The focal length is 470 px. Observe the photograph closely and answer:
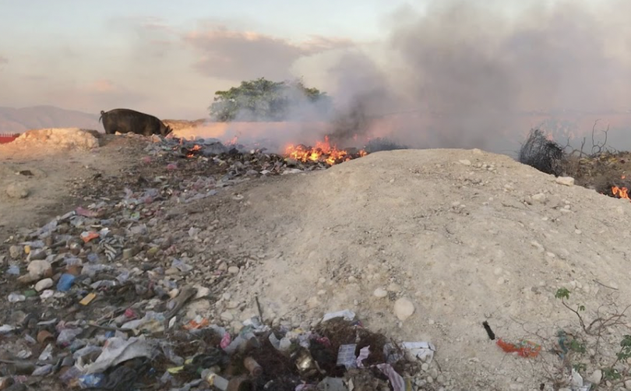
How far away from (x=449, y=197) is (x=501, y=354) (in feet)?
6.58

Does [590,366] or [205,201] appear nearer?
[590,366]

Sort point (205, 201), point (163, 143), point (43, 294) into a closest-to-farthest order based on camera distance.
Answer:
point (43, 294) < point (205, 201) < point (163, 143)

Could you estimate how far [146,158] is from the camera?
9141 mm

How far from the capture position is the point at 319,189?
212 inches

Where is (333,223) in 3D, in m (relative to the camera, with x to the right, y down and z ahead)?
(0.18, 0.26, 4.54)

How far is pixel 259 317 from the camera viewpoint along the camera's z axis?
11.7 feet

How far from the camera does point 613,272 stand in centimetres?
384

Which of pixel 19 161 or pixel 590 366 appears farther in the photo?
pixel 19 161

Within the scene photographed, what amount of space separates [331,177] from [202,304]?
2.31 m

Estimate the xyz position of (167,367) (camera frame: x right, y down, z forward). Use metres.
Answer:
(-0.94, 1.10, 3.10)

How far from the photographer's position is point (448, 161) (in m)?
5.95

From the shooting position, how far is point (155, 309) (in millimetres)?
3854

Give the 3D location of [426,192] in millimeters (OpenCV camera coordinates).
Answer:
(1137, -29, 4819)

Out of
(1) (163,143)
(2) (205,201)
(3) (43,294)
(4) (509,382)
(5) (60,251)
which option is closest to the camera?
(4) (509,382)

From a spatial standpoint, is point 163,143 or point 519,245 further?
point 163,143

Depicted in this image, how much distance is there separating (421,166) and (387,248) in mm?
2120

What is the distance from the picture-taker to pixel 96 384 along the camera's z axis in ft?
9.53

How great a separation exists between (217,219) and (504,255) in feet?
9.77

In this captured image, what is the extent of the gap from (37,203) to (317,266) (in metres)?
4.36

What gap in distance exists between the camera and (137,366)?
3.03 m

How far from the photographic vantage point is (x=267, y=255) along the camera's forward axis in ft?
14.3

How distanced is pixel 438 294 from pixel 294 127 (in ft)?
32.1
